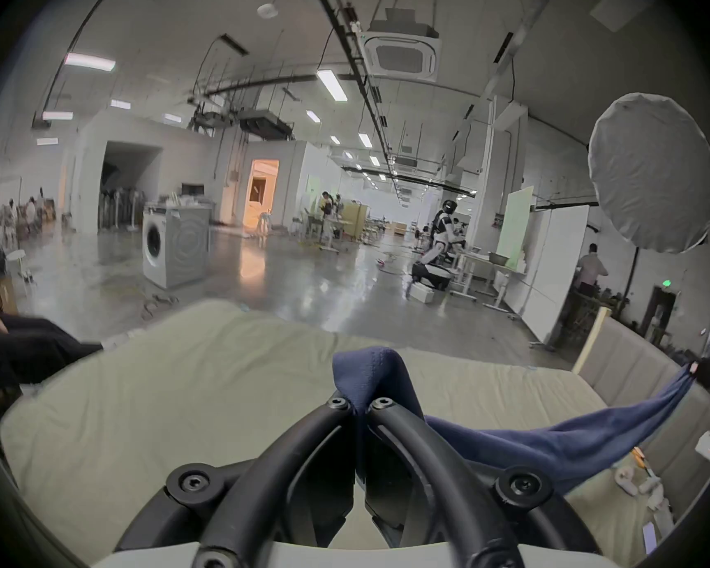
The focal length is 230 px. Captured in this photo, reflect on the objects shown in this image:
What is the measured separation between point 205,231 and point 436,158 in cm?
749.1

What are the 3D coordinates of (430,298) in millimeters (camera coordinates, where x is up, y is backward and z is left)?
(-193, -3087, -1027)

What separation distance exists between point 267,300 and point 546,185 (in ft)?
24.865

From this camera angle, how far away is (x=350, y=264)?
4591mm

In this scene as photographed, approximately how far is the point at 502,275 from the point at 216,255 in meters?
5.143

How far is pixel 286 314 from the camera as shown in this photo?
6.834 feet

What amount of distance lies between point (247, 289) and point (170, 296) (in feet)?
2.829

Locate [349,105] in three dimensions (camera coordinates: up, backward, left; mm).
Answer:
(5398, -5767, 199)

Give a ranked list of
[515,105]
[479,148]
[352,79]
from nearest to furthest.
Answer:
[515,105] → [352,79] → [479,148]

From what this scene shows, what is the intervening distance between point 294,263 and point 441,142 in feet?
21.444

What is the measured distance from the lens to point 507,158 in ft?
15.230

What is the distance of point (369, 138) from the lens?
6.622 meters

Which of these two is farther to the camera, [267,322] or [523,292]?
[523,292]

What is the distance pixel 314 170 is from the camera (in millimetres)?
6747

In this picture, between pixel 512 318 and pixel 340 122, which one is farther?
pixel 340 122

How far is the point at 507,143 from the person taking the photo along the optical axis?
4526 millimetres

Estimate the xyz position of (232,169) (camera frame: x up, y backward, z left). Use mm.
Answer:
(3615, -6216, 3905)

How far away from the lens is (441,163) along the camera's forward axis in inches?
268.14

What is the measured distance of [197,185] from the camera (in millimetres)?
5693

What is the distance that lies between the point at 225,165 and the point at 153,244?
576.5 cm

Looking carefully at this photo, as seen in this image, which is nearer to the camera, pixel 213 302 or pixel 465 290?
pixel 213 302

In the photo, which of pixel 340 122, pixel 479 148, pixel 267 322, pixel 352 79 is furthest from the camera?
pixel 340 122

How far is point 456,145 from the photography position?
6.387 meters
